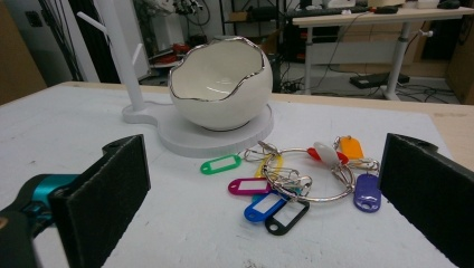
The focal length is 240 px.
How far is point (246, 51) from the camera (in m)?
0.323
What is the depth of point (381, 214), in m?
0.204
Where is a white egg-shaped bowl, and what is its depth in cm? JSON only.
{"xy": [221, 78], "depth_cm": 36.2}
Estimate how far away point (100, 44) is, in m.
1.327
